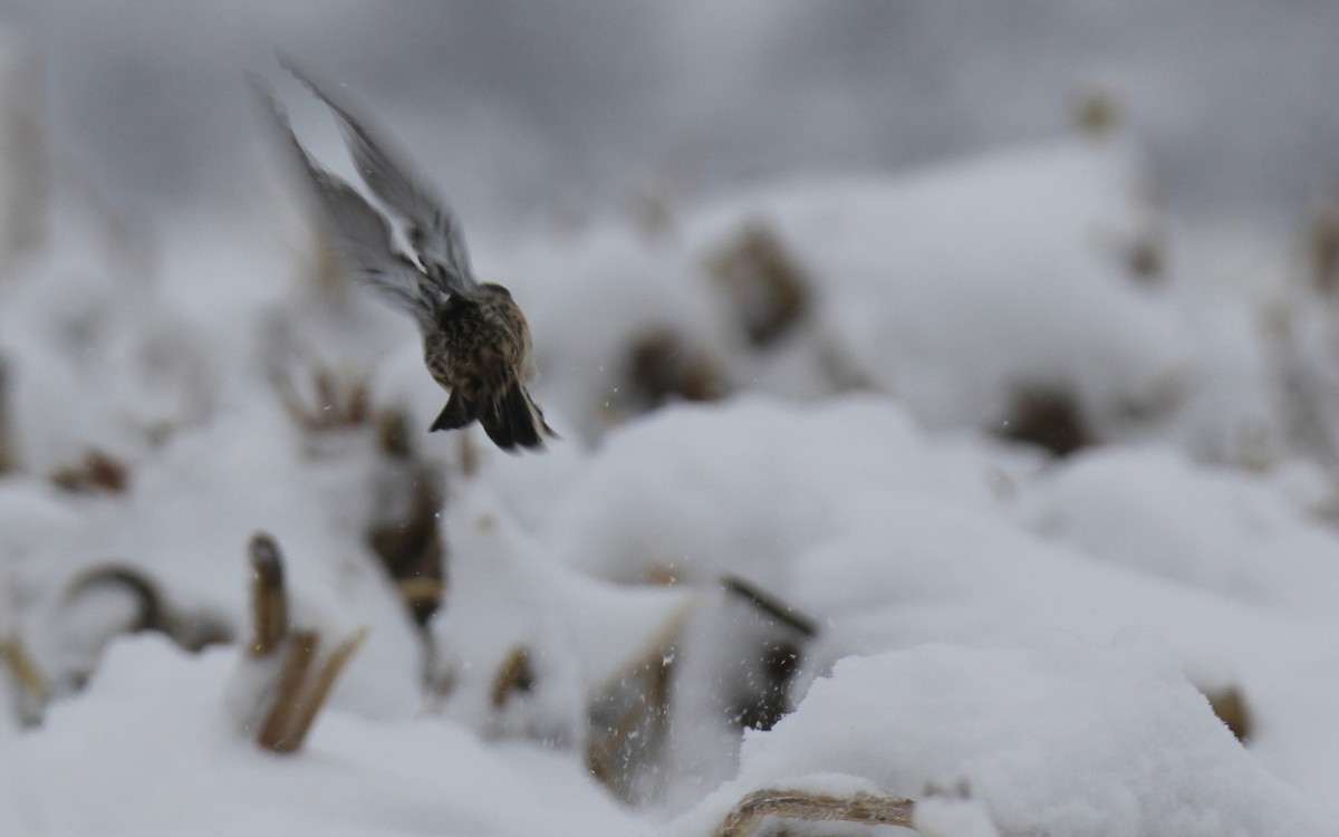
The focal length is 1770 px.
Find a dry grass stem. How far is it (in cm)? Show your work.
Location: (319, 690)
Edges: (281, 751), (360, 628)
Span in pixels = sqrt((360 - 281)^2 + (751 - 628)^2) = 146 px
Actual span ≈ 5.5 cm
Depth = focal length * actual span / span in pixels = 1770 * 5.5 / 146 = 66.7 cm
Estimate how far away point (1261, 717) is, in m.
0.68
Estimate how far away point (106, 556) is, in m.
0.81
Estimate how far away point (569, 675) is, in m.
0.74
